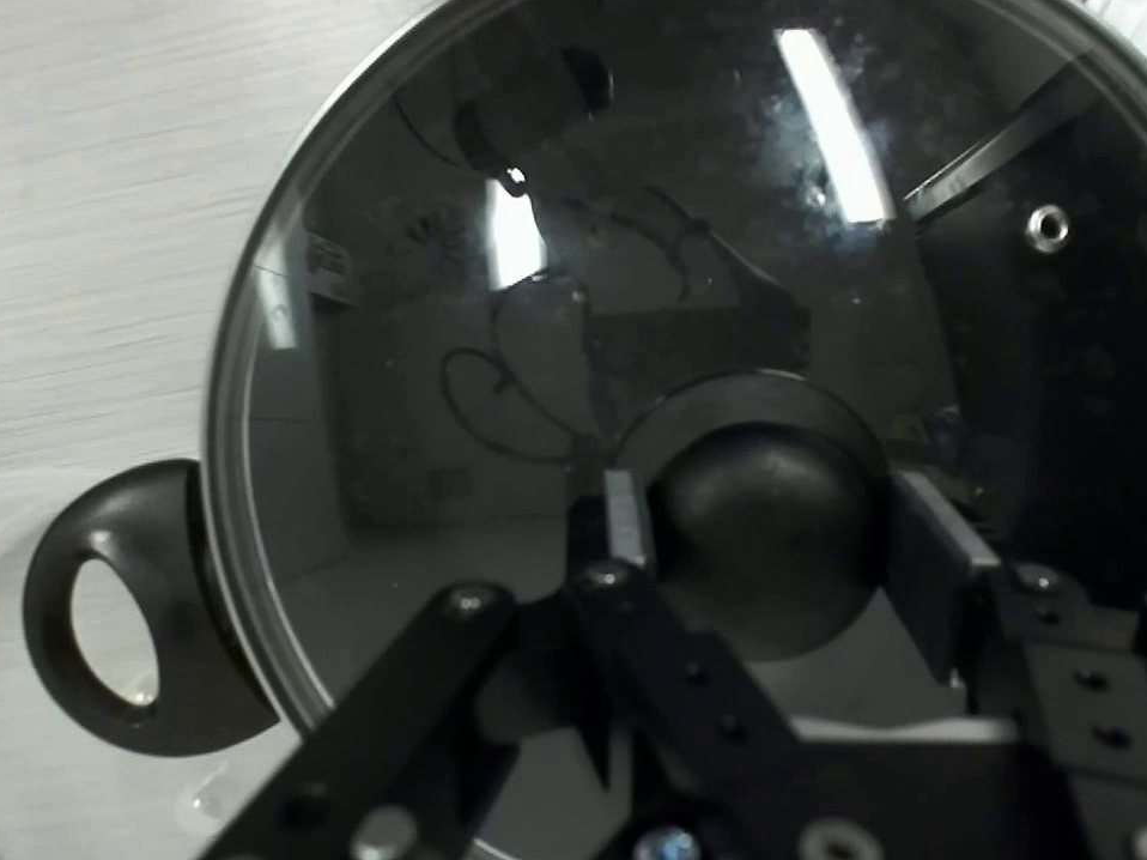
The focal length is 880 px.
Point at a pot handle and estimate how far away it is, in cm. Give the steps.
Pixel: (127, 526)
Endpoints: (91, 489), (174, 754)
Apparent size = sqrt((174 - 91)^2 + (754 - 489)^2) = 278 px
Physical size ≈ 7.6 cm
Depth = focal length * physical size / apparent size = 880 * 7.6 / 278 = 24.1 cm
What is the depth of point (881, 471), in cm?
16.0
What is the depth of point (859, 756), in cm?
9.4
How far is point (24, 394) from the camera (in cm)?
34.2
